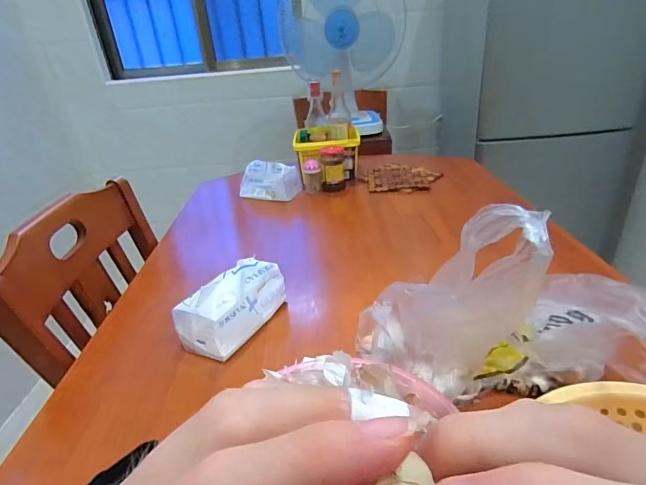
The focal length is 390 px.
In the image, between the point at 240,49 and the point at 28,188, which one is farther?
the point at 240,49

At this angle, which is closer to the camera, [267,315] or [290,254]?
[267,315]

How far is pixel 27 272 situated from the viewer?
0.583 metres

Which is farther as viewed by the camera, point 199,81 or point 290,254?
point 199,81

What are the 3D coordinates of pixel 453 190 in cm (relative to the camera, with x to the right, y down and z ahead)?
(33.9, -13.4, 101.5)

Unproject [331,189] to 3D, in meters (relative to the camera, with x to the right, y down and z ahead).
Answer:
(0.024, -0.149, 1.101)

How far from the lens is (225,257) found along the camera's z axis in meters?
0.862

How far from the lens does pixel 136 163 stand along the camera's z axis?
197.6 centimetres

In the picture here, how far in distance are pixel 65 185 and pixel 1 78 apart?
474 millimetres

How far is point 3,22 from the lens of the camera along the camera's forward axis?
5.225 feet

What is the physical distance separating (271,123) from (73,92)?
0.933 meters

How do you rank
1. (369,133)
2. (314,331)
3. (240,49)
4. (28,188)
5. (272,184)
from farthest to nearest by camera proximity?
(240,49) → (28,188) → (369,133) → (272,184) → (314,331)

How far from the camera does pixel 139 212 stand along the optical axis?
869mm

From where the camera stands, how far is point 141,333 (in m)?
0.615

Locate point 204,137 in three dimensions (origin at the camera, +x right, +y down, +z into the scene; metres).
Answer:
(-0.626, -0.553, 2.074)

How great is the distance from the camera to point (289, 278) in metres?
0.719

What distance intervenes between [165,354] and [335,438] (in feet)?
1.837

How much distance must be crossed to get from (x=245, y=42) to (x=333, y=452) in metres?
2.164

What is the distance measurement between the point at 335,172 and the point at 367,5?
2.155 feet

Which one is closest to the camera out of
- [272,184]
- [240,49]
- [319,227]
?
[319,227]

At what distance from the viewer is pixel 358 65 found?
148.7 cm

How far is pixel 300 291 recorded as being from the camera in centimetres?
68.4

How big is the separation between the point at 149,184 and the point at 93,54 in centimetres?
62.7
